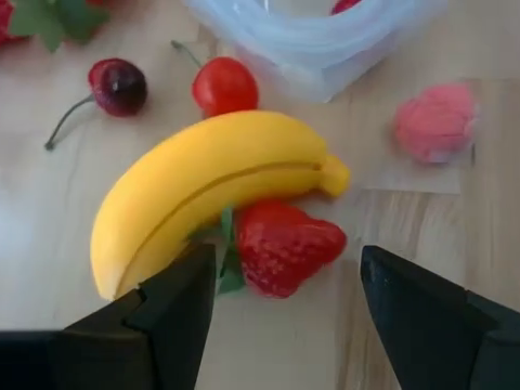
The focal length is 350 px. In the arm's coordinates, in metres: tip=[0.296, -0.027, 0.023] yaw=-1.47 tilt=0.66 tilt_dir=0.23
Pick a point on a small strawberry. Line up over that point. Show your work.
Small strawberry: at (285, 244)
Spot straight below the gripper: (290, 259)
Gap right in the picture ≈ 0.000 m
Gap up in the picture ≈ 0.005 m
Picture right, in the arm's axes = (cos(yaw), sin(yaw)) = (cos(-1.47), sin(-1.47)) = (0.101, -0.995)
Picture up, in the arm's axes = (-sin(yaw), cos(yaw)) = (0.995, 0.101)
Move = gap right * picture right + gap up * picture up = 0.000 * (0.101, -0.995) + 0.005 * (0.995, 0.101) = (0.005, 0.001) m
Target = tip + move = (0.296, -0.027) + (0.005, 0.001) = (0.301, -0.026) m
Distance to move = sqrt(0.005^2 + 0.001^2) = 0.005 m
Lined up before moving (within 0.02 m)? 0.005 < 0.02, so yes
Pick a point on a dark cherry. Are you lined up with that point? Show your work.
Dark cherry: at (118, 86)
Spot straight below the gripper: (290, 259)
Gap right in the picture ≈ -0.065 m
Gap up in the picture ≈ 0.069 m
Picture right, in the arm's axes = (cos(yaw), sin(yaw)) = (cos(-1.47), sin(-1.47)) = (0.101, -0.995)
Picture up, in the arm's axes = (-sin(yaw), cos(yaw)) = (0.995, 0.101)
Move = gap right * picture right + gap up * picture up = -0.065 * (0.101, -0.995) + 0.069 * (0.995, 0.101) = (0.062, 0.072) m
Target = tip + move = (0.296, -0.027) + (0.062, 0.072) = (0.358, 0.045) m
Distance to move = sqrt(0.062^2 + 0.072^2) = 0.095 m
Lined up (within 0.02 m)? 0.095 >= 0.02, so no
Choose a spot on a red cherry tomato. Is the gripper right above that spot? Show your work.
Red cherry tomato: at (225, 83)
Spot straight below the gripper: (290, 259)
Gap right in the picture ≈ -0.022 m
Gap up in the picture ≈ 0.067 m
Picture right, in the arm's axes = (cos(yaw), sin(yaw)) = (cos(-1.47), sin(-1.47)) = (0.101, -0.995)
Picture up, in the arm's axes = (-sin(yaw), cos(yaw)) = (0.995, 0.101)
Move = gap right * picture right + gap up * picture up = -0.022 * (0.101, -0.995) + 0.067 * (0.995, 0.101) = (0.064, 0.029) m
Target = tip + move = (0.296, -0.027) + (0.064, 0.029) = (0.360, 0.002) m
Distance to move = sqrt(0.064^2 + 0.029^2) = 0.070 m
Lined up (within 0.02 m)? 0.070 >= 0.02, so no
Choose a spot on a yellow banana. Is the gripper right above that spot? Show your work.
Yellow banana: at (207, 190)
Spot straight below the gripper: (290, 259)
Gap right in the picture ≈ -0.025 m
Gap up in the picture ≈ 0.022 m
Picture right, in the arm's axes = (cos(yaw), sin(yaw)) = (cos(-1.47), sin(-1.47)) = (0.101, -0.995)
Picture up, in the arm's axes = (-sin(yaw), cos(yaw)) = (0.995, 0.101)
Move = gap right * picture right + gap up * picture up = -0.025 * (0.101, -0.995) + 0.022 * (0.995, 0.101) = (0.019, 0.027) m
Target = tip + move = (0.296, -0.027) + (0.019, 0.027) = (0.315, 0.000) m
Distance to move = sqrt(0.019^2 + 0.027^2) = 0.033 m
Lined up (within 0.02 m)? 0.033 >= 0.02, so no
